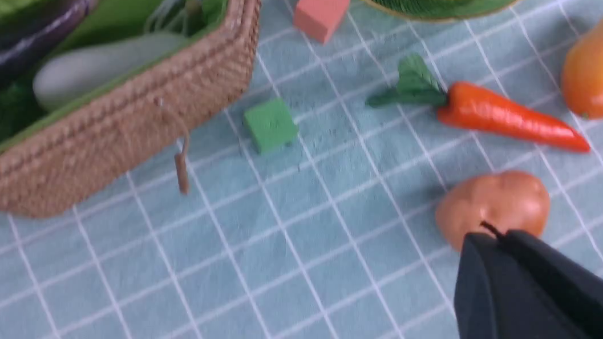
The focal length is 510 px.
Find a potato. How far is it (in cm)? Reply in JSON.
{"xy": [491, 208], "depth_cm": 38.8}
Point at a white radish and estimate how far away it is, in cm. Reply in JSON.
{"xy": [98, 67], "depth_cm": 37.3}
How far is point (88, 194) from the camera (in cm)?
40.7
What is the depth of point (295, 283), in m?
0.419
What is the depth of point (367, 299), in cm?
42.2
